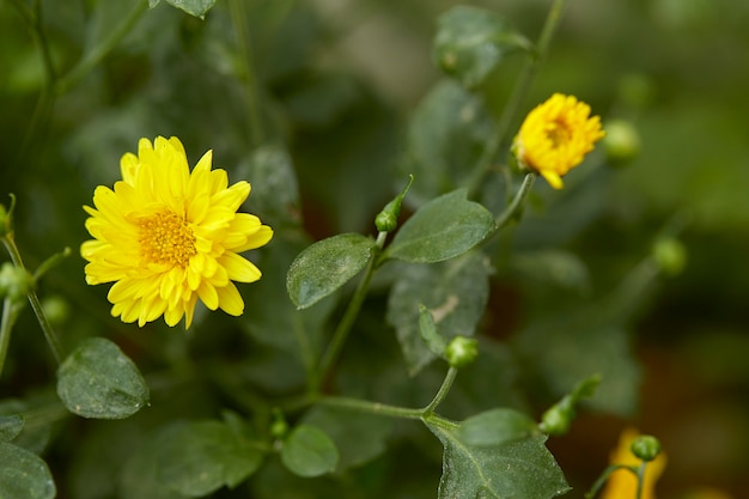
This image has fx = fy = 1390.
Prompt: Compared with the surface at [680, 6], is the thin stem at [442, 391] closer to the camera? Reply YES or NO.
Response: YES

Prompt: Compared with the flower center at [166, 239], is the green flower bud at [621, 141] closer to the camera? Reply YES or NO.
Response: NO

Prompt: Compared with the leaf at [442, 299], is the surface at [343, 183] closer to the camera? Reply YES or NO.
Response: NO

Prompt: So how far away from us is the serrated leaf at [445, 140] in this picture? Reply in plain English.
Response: About 42.3 centimeters from the camera.

